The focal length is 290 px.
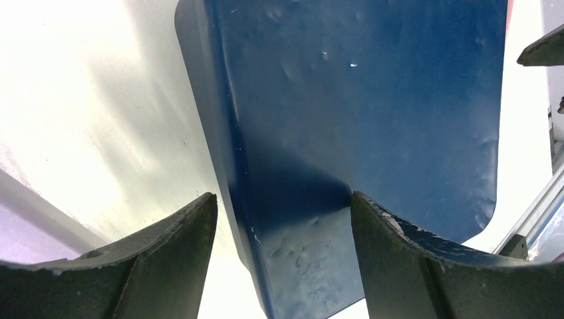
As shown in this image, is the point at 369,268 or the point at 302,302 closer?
the point at 369,268

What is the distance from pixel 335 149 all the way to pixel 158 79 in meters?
0.10

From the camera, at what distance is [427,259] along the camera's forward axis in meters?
0.07

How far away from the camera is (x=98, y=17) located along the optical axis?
13.4 cm

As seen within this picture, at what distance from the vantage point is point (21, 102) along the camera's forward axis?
0.13 meters

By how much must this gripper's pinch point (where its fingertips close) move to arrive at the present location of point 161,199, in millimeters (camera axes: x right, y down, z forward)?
(-68, 4, 12)

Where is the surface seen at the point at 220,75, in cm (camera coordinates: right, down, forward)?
(-2.4, -3.1, 10.5)

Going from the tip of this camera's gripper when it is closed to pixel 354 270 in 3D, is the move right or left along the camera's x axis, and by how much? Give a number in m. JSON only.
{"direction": "right", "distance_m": 0.039}

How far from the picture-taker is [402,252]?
0.08 metres

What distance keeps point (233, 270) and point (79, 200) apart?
99mm

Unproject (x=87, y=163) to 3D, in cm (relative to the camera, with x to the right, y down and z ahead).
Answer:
(-9.9, 0.1, 14.1)

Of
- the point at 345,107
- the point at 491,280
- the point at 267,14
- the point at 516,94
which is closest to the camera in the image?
the point at 491,280

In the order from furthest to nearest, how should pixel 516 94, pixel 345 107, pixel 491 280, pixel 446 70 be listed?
pixel 516 94 → pixel 446 70 → pixel 345 107 → pixel 491 280

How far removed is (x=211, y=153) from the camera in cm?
16.6

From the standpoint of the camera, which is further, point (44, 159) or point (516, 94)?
point (516, 94)

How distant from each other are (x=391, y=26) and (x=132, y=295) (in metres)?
0.14

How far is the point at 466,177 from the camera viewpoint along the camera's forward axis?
0.616 ft

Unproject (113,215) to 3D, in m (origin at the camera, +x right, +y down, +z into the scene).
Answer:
(-0.091, 0.029, 0.150)

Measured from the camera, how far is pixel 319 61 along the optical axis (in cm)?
12.1

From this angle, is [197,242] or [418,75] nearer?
[197,242]

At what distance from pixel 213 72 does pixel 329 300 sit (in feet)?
0.42

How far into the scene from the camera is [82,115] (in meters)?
0.14

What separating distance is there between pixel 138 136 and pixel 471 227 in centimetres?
22.2

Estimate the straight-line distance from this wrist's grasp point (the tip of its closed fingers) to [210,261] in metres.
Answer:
0.07

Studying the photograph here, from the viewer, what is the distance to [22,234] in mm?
133

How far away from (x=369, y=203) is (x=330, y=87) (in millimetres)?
53

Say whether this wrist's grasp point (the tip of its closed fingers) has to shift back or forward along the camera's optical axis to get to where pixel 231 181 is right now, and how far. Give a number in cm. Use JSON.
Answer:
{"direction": "back", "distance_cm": 3.1}
